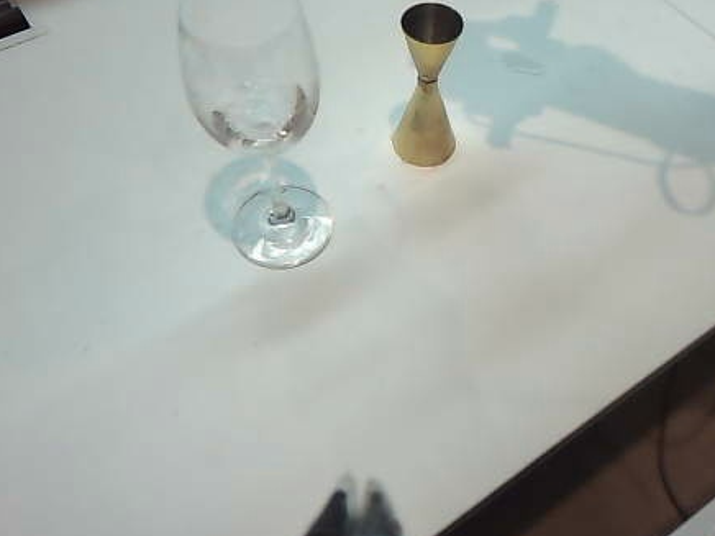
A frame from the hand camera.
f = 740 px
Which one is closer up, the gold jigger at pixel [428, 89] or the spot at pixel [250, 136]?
The spot at pixel [250, 136].
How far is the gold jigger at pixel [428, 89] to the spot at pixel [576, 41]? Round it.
Roughly 20 centimeters.
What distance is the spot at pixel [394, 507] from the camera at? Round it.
Roughly 46 centimeters.
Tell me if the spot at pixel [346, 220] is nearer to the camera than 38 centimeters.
No.
